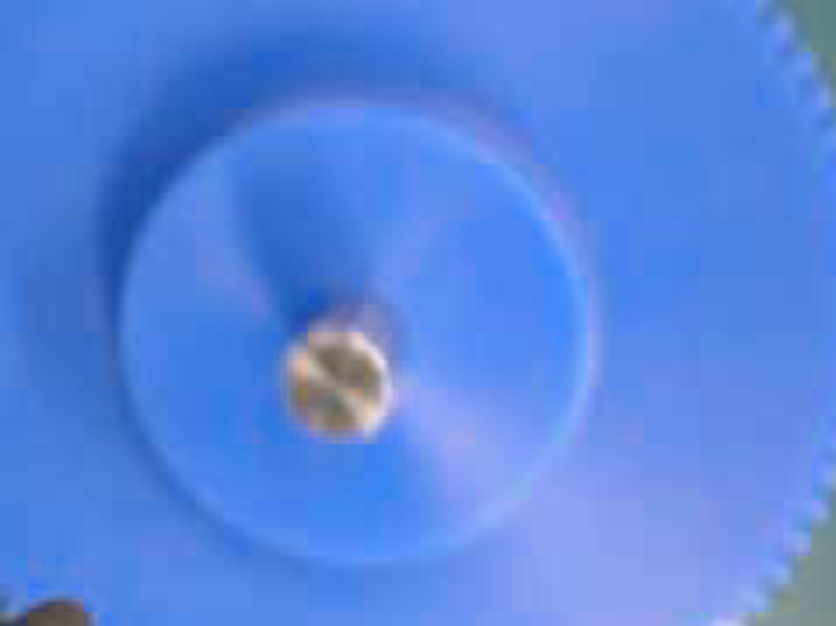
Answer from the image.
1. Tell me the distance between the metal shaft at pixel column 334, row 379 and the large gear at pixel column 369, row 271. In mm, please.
Around 19 mm.
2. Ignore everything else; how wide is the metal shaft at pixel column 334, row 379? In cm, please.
The metal shaft at pixel column 334, row 379: about 1.1 cm.
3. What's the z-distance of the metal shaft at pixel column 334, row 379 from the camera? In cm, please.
The camera is 23.5 cm from the metal shaft at pixel column 334, row 379.
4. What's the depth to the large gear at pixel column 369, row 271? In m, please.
Looks like 0.248 m.
